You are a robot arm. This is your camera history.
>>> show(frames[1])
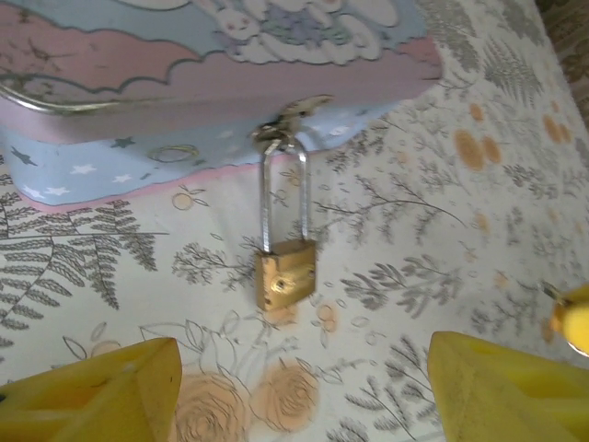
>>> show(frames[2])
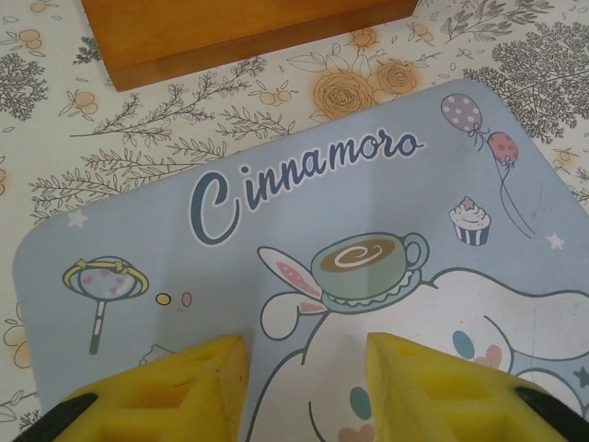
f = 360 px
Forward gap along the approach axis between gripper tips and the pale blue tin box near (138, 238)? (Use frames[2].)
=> approximately 7.8 cm
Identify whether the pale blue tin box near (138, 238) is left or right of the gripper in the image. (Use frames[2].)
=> left
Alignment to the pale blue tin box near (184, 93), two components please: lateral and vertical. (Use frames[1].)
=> left 3.0 cm, up 6.2 cm
